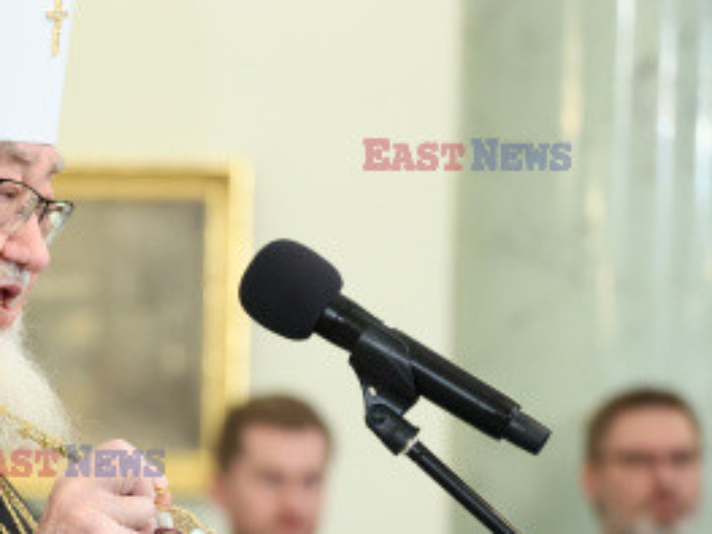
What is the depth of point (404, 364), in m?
4.38
